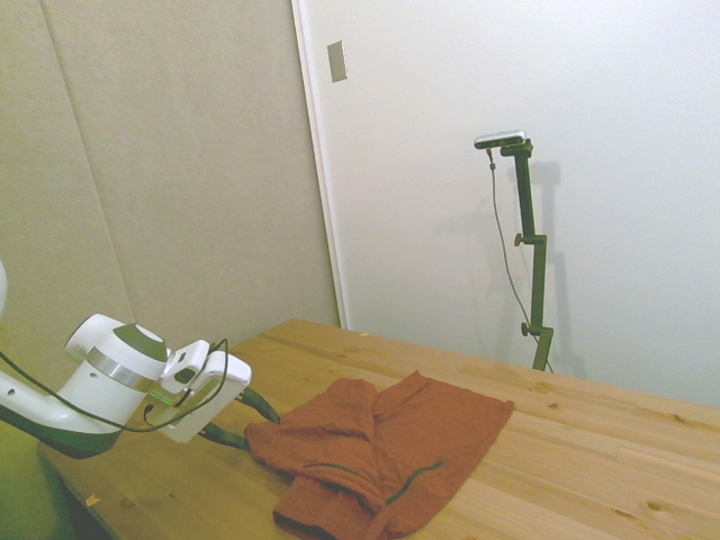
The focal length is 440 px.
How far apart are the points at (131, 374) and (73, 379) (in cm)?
7.2
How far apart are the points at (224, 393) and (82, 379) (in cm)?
21.6
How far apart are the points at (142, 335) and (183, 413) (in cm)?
20.9
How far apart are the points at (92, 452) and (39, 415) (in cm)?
8.9
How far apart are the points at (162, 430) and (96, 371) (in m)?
0.236
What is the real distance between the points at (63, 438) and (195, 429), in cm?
24.8
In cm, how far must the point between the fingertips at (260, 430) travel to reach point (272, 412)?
4.9
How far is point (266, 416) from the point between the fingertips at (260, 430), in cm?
5.0
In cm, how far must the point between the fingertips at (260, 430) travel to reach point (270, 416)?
5.2
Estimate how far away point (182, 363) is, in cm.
69.7
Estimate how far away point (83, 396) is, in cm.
56.9
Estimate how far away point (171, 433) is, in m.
0.773
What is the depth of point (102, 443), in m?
0.577
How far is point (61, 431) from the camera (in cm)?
54.5
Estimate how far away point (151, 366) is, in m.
0.612
